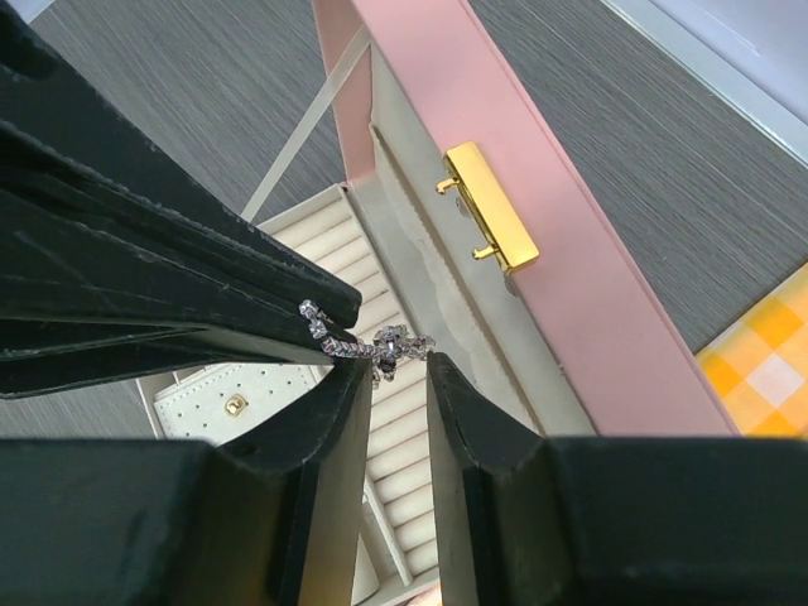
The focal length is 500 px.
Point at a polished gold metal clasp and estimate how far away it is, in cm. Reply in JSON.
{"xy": [511, 245], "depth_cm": 10.8}
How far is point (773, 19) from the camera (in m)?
0.329
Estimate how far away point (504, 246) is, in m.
0.108
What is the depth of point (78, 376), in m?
0.107
